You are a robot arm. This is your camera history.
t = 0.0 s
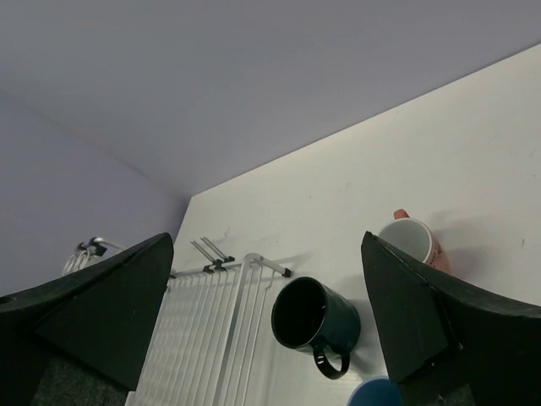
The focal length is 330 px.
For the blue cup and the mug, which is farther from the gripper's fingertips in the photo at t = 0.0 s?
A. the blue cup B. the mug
B
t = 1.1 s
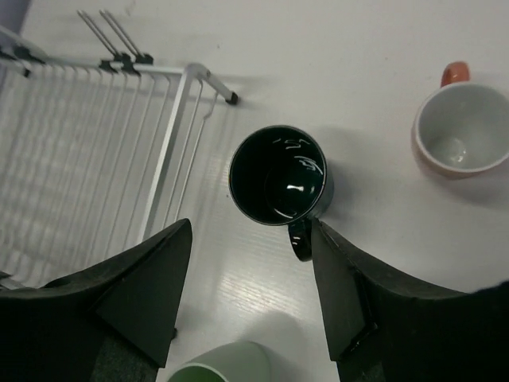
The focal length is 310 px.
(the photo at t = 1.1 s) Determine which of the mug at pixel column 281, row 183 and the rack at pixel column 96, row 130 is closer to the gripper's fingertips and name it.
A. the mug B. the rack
A
